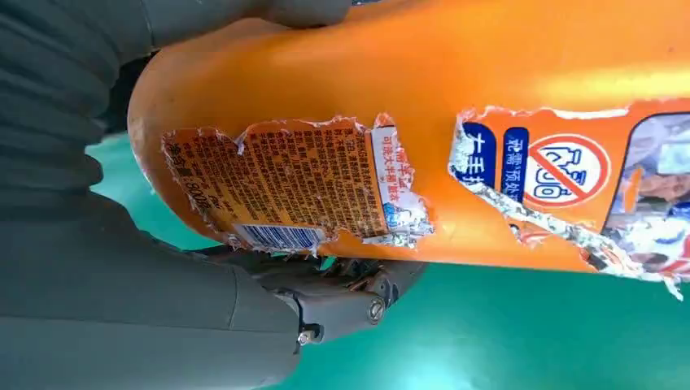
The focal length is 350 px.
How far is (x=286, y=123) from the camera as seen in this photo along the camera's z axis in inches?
3.87

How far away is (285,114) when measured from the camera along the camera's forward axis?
9.8cm

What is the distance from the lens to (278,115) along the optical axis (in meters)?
0.10
